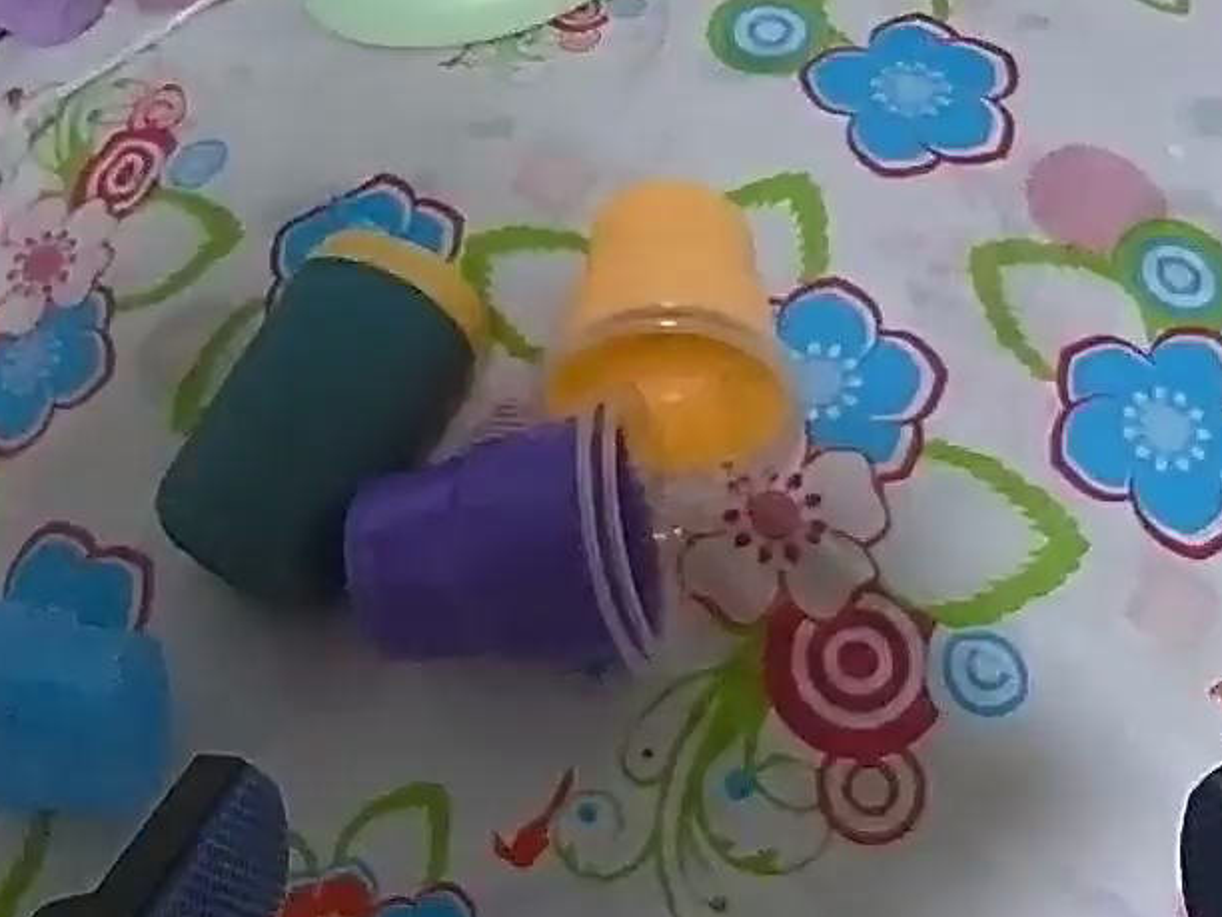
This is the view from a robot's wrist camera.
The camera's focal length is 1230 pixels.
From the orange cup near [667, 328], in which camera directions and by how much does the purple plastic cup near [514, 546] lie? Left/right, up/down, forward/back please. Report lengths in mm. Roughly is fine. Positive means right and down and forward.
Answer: (-37, 56, -20)
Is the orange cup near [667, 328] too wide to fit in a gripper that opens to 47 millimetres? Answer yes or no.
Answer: Yes.
